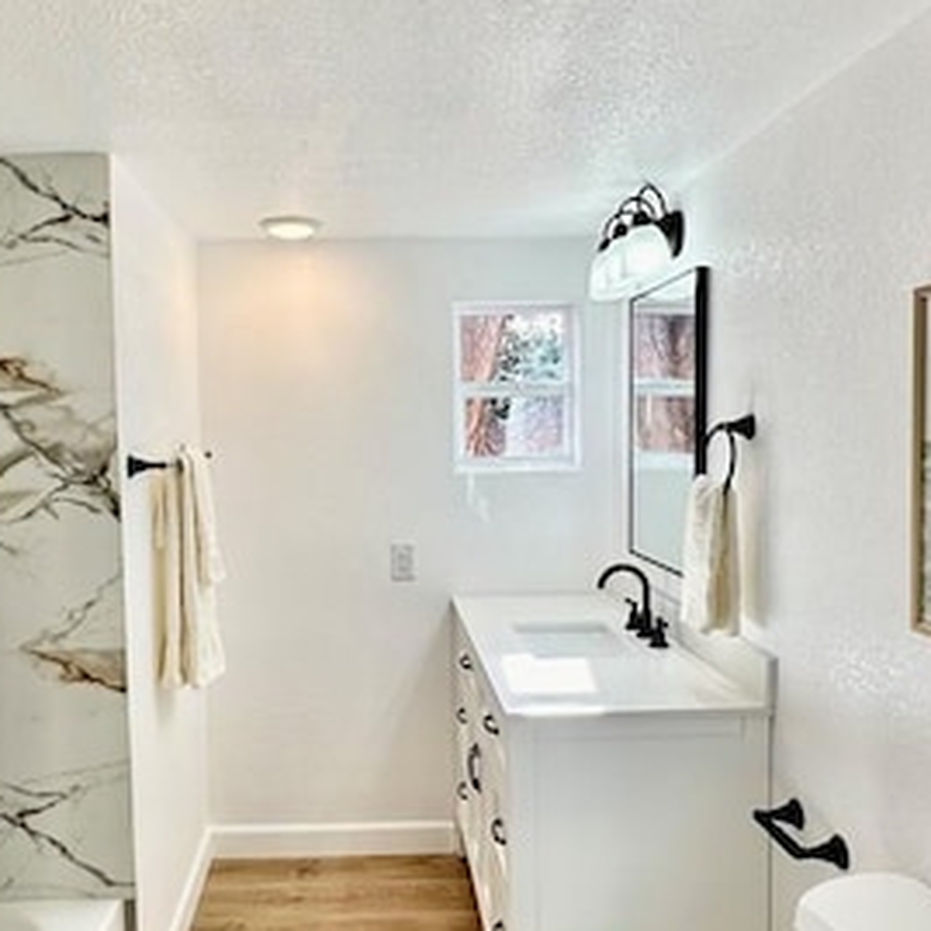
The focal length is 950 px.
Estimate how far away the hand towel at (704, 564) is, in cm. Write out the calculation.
Edge pixels: (708, 476), (707, 633)
True span ≈ 35.3 cm
Span in pixels = sqrt((708 - 707)^2 + (633 - 476)^2) = 157 px
Distance from the camera = focal length * true span / span in pixels = 950 * 35.3 / 157 = 213.6 cm
